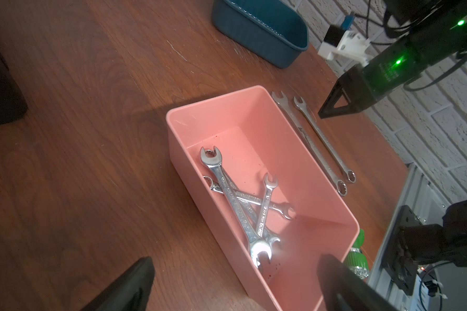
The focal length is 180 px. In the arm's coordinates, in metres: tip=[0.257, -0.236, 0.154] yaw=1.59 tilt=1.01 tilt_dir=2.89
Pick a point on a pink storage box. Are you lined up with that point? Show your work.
Pink storage box: pixel (238, 121)
Going straight down, the gripper lands at: (192, 257)
Error right in the image ≈ 0.054 m
Error up in the image ≈ 0.199 m
Image right, in the arm's axes = (cos(yaw), sin(yaw)) = (cos(1.59), sin(1.59)) = (-0.019, 1.000)
Image up, in the arm's axes = (-sin(yaw), cos(yaw)) = (-1.000, -0.019)
Move = error right · image right + error up · image up = 0.054 · (-0.019, 1.000) + 0.199 · (-1.000, -0.019) = (-0.200, 0.050) m
New position = tip + move = (0.257, -0.236) + (-0.200, 0.050) = (0.057, -0.186) m
Distance to move = √((-0.200)² + 0.050²) = 0.206 m
Lined up (within 0.02 m)? 0.206 ≥ 0.02, so no
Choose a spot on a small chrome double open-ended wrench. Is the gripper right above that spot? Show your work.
Small chrome double open-ended wrench: pixel (259, 245)
Going straight down, the gripper lands at: (192, 257)
Error right in the image ≈ 0.089 m
Error up in the image ≈ 0.014 m
Image right, in the arm's axes = (cos(yaw), sin(yaw)) = (cos(1.59), sin(1.59)) = (-0.019, 1.000)
Image up, in the arm's axes = (-sin(yaw), cos(yaw)) = (-1.000, -0.019)
Move = error right · image right + error up · image up = 0.089 · (-0.019, 1.000) + 0.014 · (-1.000, -0.019) = (-0.016, 0.089) m
New position = tip + move = (0.257, -0.236) + (-0.016, 0.089) = (0.241, -0.147) m
Distance to move = √((-0.016)² + 0.089²) = 0.090 m
Lined up (within 0.02 m)? 0.090 ≥ 0.02, so no
